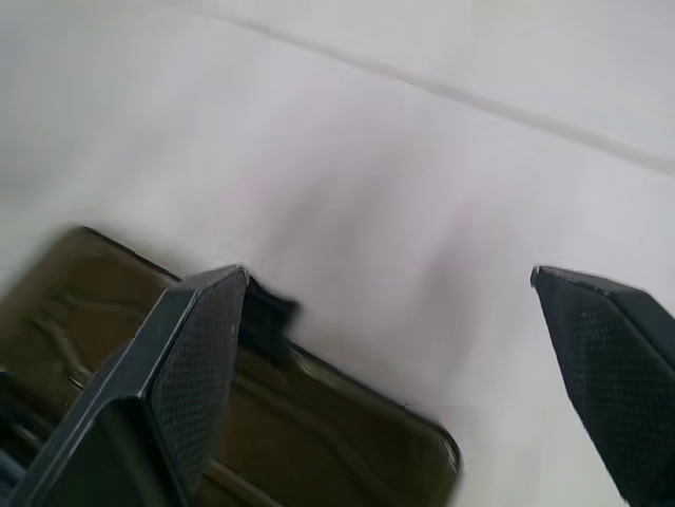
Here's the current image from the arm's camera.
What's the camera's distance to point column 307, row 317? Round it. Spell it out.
Eighteen centimetres.
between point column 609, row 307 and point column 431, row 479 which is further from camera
Point column 431, row 479.
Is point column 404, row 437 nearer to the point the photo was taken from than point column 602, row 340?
No.
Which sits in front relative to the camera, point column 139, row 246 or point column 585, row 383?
Point column 585, row 383.
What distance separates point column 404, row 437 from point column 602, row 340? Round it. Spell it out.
Ten centimetres.
